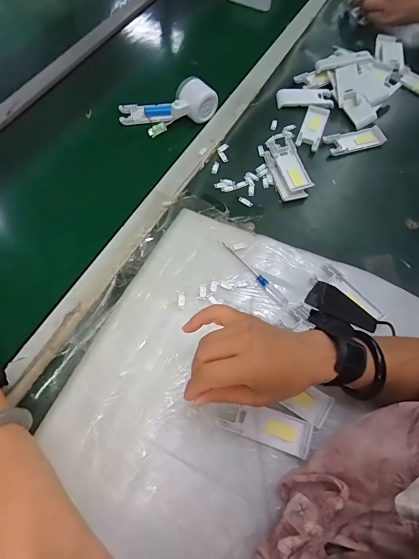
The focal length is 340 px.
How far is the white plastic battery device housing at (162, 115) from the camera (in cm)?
59.7
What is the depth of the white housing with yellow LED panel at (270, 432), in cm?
39.9
